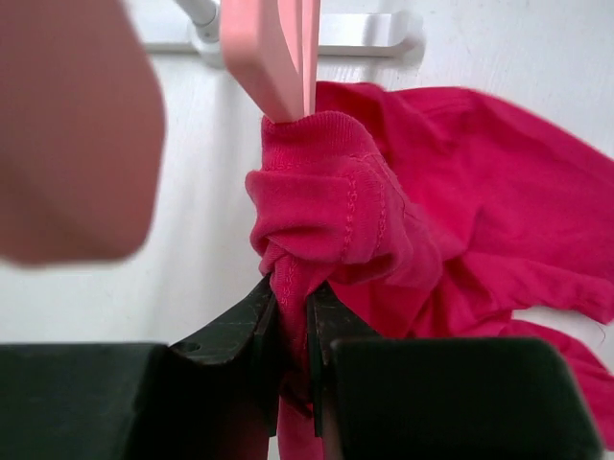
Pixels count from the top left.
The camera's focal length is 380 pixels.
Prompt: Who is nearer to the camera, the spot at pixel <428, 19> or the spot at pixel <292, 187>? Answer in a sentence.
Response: Of the spot at pixel <428, 19> and the spot at pixel <292, 187>, the lower depth value goes to the spot at pixel <292, 187>.

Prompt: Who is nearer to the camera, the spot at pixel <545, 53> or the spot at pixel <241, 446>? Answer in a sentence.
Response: Of the spot at pixel <545, 53> and the spot at pixel <241, 446>, the lower depth value goes to the spot at pixel <241, 446>.

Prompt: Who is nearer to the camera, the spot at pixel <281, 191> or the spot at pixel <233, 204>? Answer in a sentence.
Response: Of the spot at pixel <281, 191> and the spot at pixel <233, 204>, the lower depth value goes to the spot at pixel <281, 191>.

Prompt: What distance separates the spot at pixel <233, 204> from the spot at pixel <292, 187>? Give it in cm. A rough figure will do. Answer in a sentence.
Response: The distance from the spot at pixel <233, 204> to the spot at pixel <292, 187> is 26 cm.

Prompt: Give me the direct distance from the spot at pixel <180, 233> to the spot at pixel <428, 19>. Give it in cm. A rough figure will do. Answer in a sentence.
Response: The 3D distance between the spot at pixel <180, 233> and the spot at pixel <428, 19> comes to 30 cm.

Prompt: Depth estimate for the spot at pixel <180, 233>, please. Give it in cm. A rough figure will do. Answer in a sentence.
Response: The scene depth at the spot at pixel <180, 233> is 37 cm.

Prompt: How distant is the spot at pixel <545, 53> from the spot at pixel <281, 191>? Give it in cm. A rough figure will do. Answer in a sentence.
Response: The straight-line distance between the spot at pixel <281, 191> and the spot at pixel <545, 53> is 32 cm.

